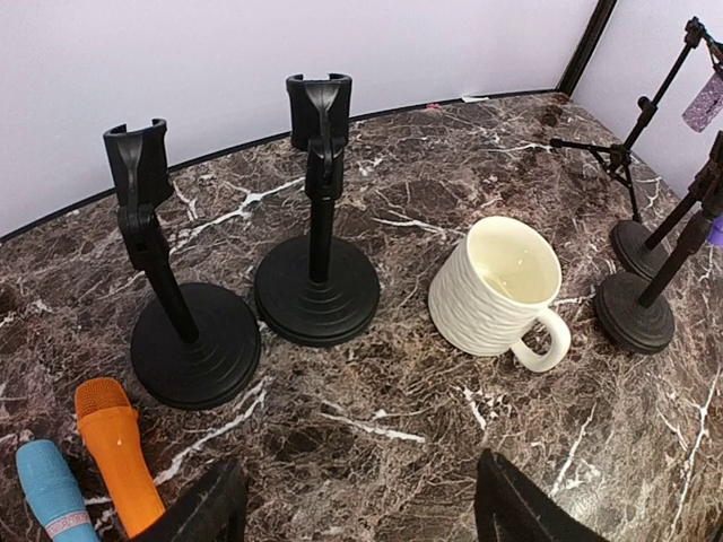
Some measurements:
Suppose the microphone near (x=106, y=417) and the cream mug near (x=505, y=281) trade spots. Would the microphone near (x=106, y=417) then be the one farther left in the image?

no

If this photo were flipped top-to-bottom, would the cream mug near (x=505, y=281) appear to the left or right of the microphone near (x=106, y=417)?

right

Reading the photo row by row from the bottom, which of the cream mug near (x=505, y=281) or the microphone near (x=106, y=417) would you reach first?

the microphone

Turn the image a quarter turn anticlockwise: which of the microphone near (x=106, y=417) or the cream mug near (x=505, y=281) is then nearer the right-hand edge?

the microphone

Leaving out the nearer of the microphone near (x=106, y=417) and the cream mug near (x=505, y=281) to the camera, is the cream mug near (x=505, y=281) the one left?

yes

